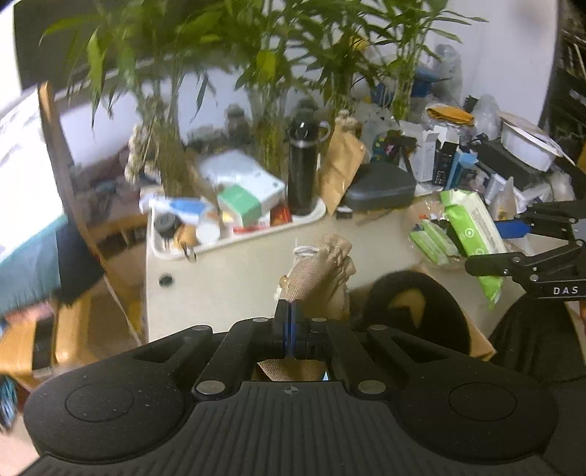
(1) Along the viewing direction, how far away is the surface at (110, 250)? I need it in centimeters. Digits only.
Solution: 88
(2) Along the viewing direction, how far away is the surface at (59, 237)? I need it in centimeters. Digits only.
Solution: 44
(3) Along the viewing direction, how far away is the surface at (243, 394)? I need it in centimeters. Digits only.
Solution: 6
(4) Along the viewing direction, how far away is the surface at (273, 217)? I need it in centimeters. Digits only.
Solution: 65
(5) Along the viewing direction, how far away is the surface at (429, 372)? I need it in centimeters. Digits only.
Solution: 6
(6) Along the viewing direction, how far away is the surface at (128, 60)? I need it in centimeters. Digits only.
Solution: 34
